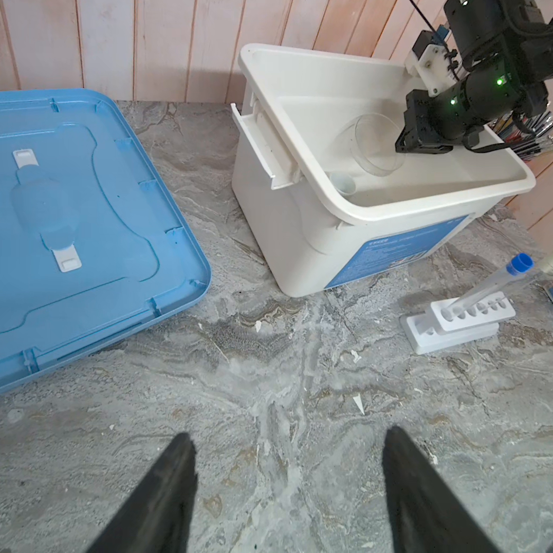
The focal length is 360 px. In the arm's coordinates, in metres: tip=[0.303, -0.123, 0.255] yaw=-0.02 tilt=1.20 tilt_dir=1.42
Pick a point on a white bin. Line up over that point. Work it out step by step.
White bin: at (328, 239)
Going straight down, the gripper lands at: (186, 533)
Error right in the image ≈ 0.079 m
Error up in the image ≈ 0.189 m
Image right, in the arm's axes = (cos(yaw), sin(yaw)) = (cos(-0.02), sin(-0.02)) = (1.000, -0.020)
Image up, in the arm's axes = (-sin(yaw), cos(yaw)) = (0.020, 1.000)
Move = error right × image right + error up × image up = 0.079 × (1.000, -0.020) + 0.189 × (0.020, 1.000) = (0.083, 0.187) m
Goal = tip + move = (0.303, -0.123) + (0.083, 0.187) = (0.386, 0.064) m
Length of the move = √(0.083² + 0.187²) = 0.205 m
Lined up already (within 0.02 m)? 0.205 ≥ 0.02, so no
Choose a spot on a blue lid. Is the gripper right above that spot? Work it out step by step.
Blue lid: at (39, 252)
Going straight down, the gripper lands at: (186, 533)
Error right in the image ≈ -0.176 m
Error up in the image ≈ 0.203 m
Image right, in the arm's axes = (cos(yaw), sin(yaw)) = (cos(-0.02), sin(-0.02)) = (1.000, -0.020)
Image up, in the arm's axes = (-sin(yaw), cos(yaw)) = (0.020, 1.000)
Move = error right × image right + error up × image up = -0.176 × (1.000, -0.020) + 0.203 × (0.020, 1.000) = (-0.172, 0.207) m
Goal = tip + move = (0.303, -0.123) + (-0.172, 0.207) = (0.131, 0.084) m
Length of the move = √((-0.172)² + 0.207²) = 0.269 m
Lined up (within 0.02 m)? 0.269 ≥ 0.02, so no
